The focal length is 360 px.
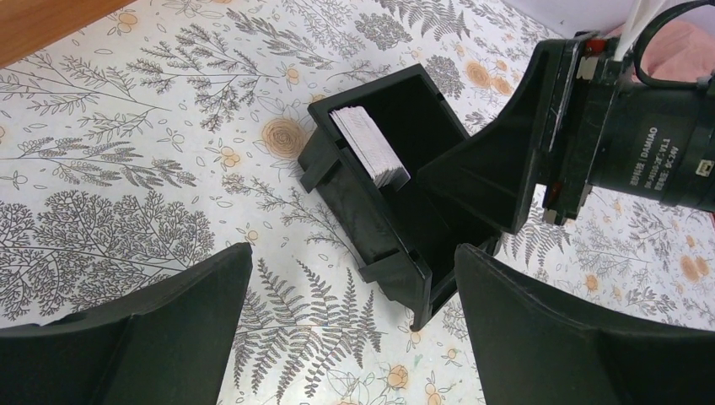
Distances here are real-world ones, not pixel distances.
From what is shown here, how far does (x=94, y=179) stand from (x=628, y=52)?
1.056 ft

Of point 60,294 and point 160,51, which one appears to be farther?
point 160,51

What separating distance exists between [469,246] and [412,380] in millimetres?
200

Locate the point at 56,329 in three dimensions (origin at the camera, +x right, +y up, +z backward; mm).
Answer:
(-54, -22, -64)

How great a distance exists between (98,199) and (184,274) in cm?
18.5

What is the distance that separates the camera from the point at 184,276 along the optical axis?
0.344 feet

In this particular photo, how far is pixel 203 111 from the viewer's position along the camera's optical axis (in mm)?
294

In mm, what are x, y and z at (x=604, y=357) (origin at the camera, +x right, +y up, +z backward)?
(41, -25, -60)

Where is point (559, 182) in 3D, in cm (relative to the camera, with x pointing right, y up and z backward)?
(10.8, 1.3, -19.5)

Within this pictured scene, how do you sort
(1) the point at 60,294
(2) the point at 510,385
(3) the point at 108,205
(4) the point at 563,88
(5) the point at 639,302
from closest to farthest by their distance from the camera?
(2) the point at 510,385 → (4) the point at 563,88 → (1) the point at 60,294 → (3) the point at 108,205 → (5) the point at 639,302

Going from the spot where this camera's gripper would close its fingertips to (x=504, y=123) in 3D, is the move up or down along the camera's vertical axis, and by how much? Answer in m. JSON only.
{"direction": "up", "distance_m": 0.064}

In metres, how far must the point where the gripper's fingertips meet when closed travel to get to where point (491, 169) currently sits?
0.11

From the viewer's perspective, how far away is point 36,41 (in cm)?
25.1

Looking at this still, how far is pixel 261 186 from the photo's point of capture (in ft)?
0.96

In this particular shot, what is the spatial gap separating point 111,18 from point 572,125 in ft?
1.12

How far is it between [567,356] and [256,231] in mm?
242

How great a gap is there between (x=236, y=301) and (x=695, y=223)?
742mm

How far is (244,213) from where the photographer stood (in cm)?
28.1

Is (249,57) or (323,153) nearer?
(323,153)

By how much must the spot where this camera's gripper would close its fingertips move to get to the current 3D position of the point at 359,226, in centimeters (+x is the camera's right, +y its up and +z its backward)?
(0.2, 0.3, -13.2)

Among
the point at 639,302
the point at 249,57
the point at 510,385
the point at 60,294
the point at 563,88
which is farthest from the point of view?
the point at 639,302

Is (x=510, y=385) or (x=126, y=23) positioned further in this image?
(x=126, y=23)

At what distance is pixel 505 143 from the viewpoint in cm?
20.2

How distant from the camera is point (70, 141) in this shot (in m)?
0.25

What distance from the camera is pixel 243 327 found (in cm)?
25.4

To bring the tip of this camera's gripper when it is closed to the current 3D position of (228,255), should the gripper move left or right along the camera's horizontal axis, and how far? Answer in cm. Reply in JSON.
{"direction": "left", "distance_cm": 4.4}

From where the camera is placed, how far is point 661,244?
52.0 cm
